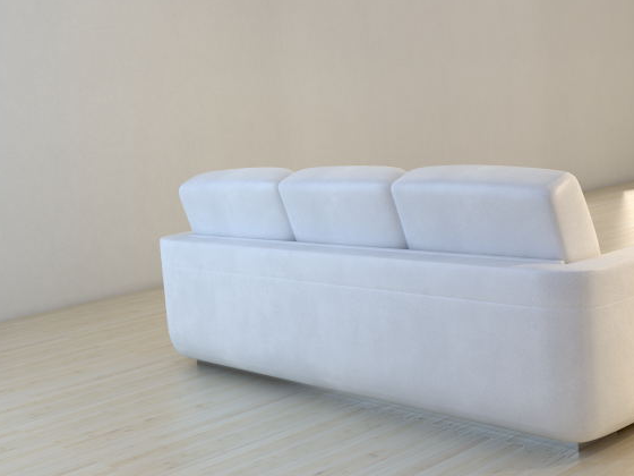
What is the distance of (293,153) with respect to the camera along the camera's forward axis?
7219mm

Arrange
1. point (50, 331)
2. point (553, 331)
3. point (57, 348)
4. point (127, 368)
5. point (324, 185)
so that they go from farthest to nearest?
1. point (50, 331)
2. point (57, 348)
3. point (127, 368)
4. point (324, 185)
5. point (553, 331)

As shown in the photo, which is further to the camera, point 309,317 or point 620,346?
point 309,317

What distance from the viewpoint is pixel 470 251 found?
327 cm

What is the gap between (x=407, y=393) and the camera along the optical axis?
340 cm

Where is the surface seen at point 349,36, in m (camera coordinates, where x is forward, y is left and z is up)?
(7.56, -0.24, 1.51)

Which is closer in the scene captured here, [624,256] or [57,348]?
[624,256]

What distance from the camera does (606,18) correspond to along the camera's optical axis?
10024mm

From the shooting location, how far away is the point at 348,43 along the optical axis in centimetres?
755

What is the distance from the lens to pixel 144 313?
18.5 ft

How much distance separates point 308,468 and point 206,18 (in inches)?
166

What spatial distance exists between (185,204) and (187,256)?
9.7 inches

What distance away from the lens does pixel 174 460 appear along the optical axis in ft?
10.6

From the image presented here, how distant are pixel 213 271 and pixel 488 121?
522 cm

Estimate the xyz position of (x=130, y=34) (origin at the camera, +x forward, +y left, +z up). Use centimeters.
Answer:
(622, 117, 127)

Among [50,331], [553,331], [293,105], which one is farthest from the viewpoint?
[293,105]

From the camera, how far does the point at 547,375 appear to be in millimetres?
2970

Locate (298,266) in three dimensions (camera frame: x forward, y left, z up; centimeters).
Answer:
(369, 7, -11)

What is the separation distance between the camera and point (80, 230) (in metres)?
6.04

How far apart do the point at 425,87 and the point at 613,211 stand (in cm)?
184

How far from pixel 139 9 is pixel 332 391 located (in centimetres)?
337

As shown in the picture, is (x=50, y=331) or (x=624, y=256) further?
(x=50, y=331)

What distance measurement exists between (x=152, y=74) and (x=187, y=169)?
663 millimetres
